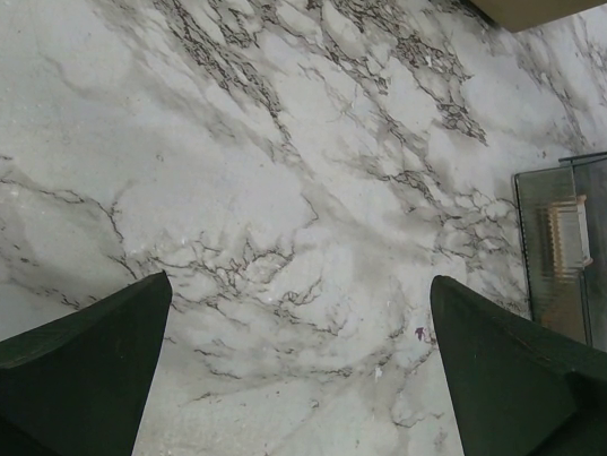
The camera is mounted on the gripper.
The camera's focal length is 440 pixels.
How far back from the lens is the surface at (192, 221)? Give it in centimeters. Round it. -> 21 centimeters
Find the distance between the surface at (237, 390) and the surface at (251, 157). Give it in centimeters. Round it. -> 12 centimeters
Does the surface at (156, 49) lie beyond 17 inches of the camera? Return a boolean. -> false
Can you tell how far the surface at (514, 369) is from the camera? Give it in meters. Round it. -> 0.09 meters
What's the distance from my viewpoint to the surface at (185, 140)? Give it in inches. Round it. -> 8 inches
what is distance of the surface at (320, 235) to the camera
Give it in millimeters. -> 255 millimeters
